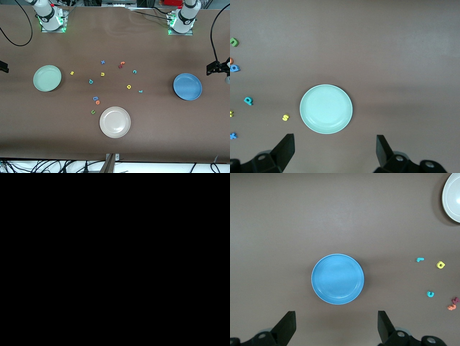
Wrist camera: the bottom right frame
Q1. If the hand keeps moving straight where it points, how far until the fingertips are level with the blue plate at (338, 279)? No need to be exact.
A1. 38 cm

